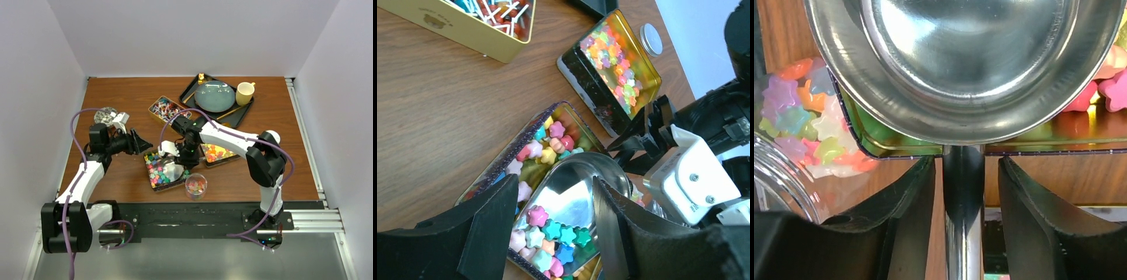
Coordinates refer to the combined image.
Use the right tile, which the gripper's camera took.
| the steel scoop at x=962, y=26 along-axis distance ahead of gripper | 3 cm |
